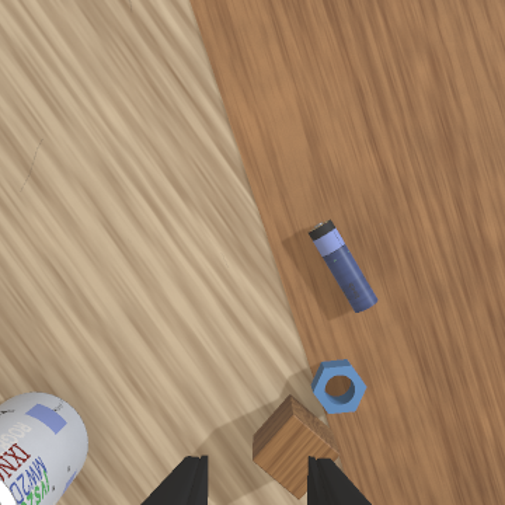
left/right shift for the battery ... 56 millimetres to the right
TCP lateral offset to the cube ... 21 millimetres to the right
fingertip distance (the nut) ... 227 millimetres
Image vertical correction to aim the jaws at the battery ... up
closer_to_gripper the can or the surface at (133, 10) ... the can
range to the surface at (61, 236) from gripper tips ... 272 millimetres
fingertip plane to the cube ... 186 millimetres
